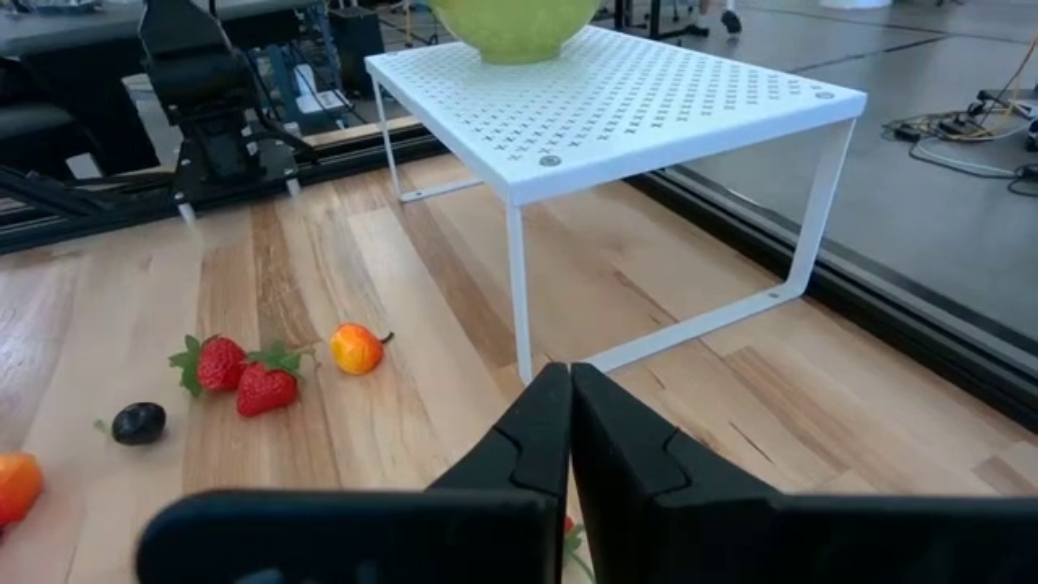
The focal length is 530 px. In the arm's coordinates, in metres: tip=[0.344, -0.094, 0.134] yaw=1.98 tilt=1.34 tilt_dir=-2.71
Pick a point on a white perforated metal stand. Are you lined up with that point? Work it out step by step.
White perforated metal stand: pixel (563, 124)
Where the gripper would land if lowered vertically: below the picture
Error right in the picture ≈ 0.009 m
Error up in the picture ≈ 0.205 m
Picture right, in the arm's axes = (cos(yaw), sin(yaw)) = (cos(1.98), sin(1.98)) = (-0.398, 0.917)
Picture up, in the arm's axes = (-sin(yaw), cos(yaw)) = (-0.917, -0.398)
Move = error right × picture right + error up × picture up = 0.009 × (-0.398, 0.917) + 0.205 × (-0.917, -0.398) = (-0.192, -0.073) m
Target = tip + move = (0.344, -0.094) + (-0.192, -0.073) = (0.152, -0.167) m
Distance to move = √((-0.192)² + (-0.073)²) = 0.205 m
Lined up (within 0.02 m)? 0.205 ≥ 0.02, so no
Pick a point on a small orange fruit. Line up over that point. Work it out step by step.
Small orange fruit: pixel (354, 343)
Where the gripper would land if lowered vertically: below the picture
Error right in the picture ≈ -0.127 m
Error up in the picture ≈ 0.173 m
Picture right, in the arm's axes = (cos(yaw), sin(yaw)) = (cos(1.98), sin(1.98)) = (-0.398, 0.917)
Picture up, in the arm's axes = (-sin(yaw), cos(yaw)) = (-0.917, -0.398)
Move = error right × picture right + error up × picture up = -0.127 × (-0.398, 0.917) + 0.173 × (-0.917, -0.398) = (-0.108, -0.185) m
Target = tip + move = (0.344, -0.094) + (-0.108, -0.185) = (0.236, -0.279) m
Distance to move = √((-0.108)² + (-0.185)²) = 0.214 m
Lined up before moving (within 0.02 m)? 0.214 ≥ 0.02, so no
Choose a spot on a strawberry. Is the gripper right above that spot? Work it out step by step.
Strawberry: pixel (211, 362)
Where the gripper would land if lowered vertically: below the picture
Error right in the picture ≈ -0.211 m
Error up in the picture ≈ 0.158 m
Picture right, in the arm's axes = (cos(yaw), sin(yaw)) = (cos(1.98), sin(1.98)) = (-0.398, 0.917)
Picture up, in the arm's axes = (-sin(yaw), cos(yaw)) = (-0.917, -0.398)
Move = error right × picture right + error up × picture up = -0.211 × (-0.398, 0.917) + 0.158 × (-0.917, -0.398) = (-0.061, -0.256) m
Target = tip + move = (0.344, -0.094) + (-0.061, -0.256) = (0.283, -0.350) m
Distance to move = √((-0.061)² + (-0.256)²) = 0.263 m
Lined up (within 0.02 m)? 0.263 ≥ 0.02, so no
